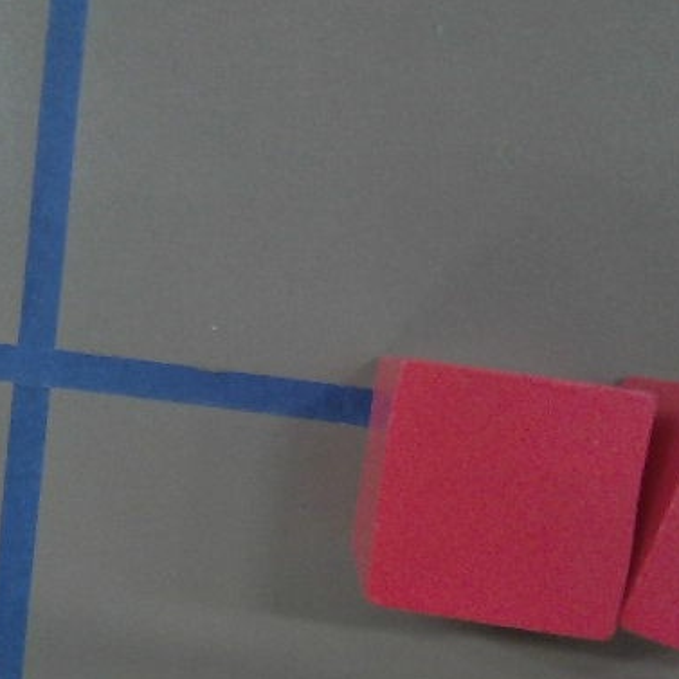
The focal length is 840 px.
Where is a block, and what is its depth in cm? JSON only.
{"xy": [503, 476], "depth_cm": 16.5}
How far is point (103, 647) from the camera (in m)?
0.23
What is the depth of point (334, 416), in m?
0.22
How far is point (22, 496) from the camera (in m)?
0.22
